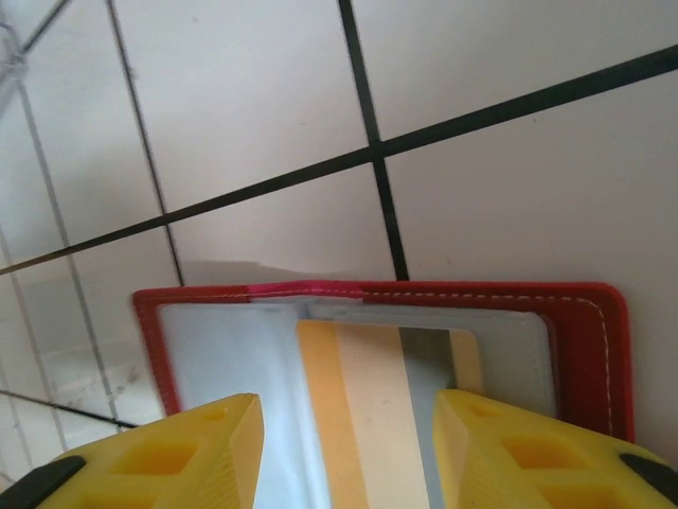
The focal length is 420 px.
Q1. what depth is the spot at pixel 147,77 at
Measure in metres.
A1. Approximately 0.153 m.

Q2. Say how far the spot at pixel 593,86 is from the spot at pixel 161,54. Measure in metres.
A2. Approximately 0.136 m.

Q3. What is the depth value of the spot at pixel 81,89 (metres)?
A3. Approximately 0.183 m.

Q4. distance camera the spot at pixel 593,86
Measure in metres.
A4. Approximately 0.077 m.

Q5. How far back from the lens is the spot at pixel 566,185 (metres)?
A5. Approximately 0.082 m.

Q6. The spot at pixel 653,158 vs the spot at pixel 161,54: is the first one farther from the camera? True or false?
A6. False.

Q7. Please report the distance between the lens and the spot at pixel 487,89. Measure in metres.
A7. Approximately 0.087 m.

